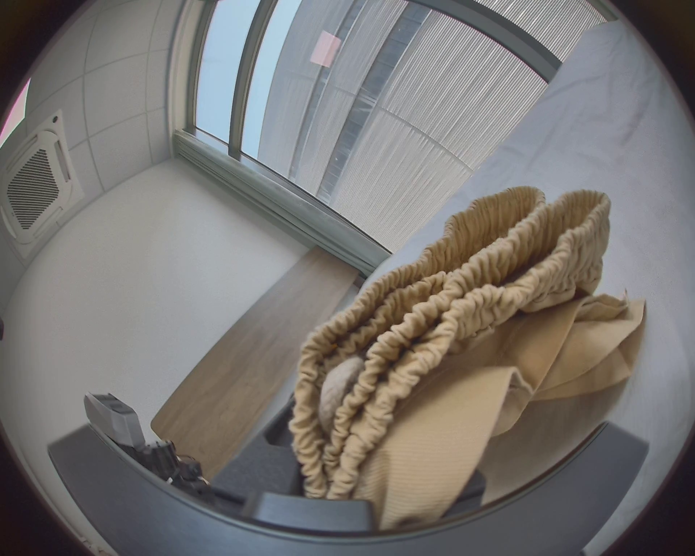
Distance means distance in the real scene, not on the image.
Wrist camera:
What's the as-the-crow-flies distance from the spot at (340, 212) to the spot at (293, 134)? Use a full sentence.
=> The real-world distance between the spot at (340, 212) and the spot at (293, 134) is approximately 0.64 metres.
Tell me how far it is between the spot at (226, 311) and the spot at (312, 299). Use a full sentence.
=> Measured point to point, the spot at (226, 311) and the spot at (312, 299) are 0.51 metres apart.
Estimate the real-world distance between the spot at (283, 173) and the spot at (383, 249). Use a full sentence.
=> Measured point to point, the spot at (283, 173) and the spot at (383, 249) are 0.97 metres apart.
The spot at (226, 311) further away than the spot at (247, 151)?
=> No
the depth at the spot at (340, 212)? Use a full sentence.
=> The camera sees the spot at (340, 212) at a depth of 1.28 metres.
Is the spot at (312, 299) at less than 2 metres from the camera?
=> Yes
